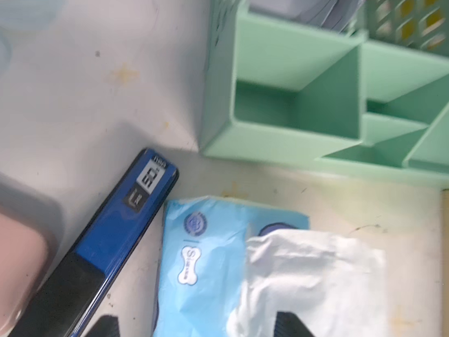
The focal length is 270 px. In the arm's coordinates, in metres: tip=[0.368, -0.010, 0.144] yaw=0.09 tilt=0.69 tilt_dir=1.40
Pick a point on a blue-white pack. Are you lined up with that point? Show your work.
Blue-white pack: pixel (209, 225)
Spot straight below the gripper: (170, 273)
Offset right in the image ≈ 0.026 m
Offset up in the image ≈ 0.027 m
Image right, in the arm's axes = (cos(yaw), sin(yaw)) = (cos(0.09), sin(0.09)) = (0.996, 0.090)
Image up, in the arm's axes = (-sin(yaw), cos(yaw)) = (-0.090, 0.996)
Move = offset right × image right + offset up × image up = 0.026 × (0.996, 0.090) + 0.027 × (-0.090, 0.996) = (0.023, 0.029) m
New position = tip + move = (0.368, -0.010) + (0.023, 0.029) = (0.391, 0.019) m
Length of the move = √(0.023² + 0.029²) = 0.037 m
Lined up (within 0.02 m)? 0.037 ≥ 0.02, so no
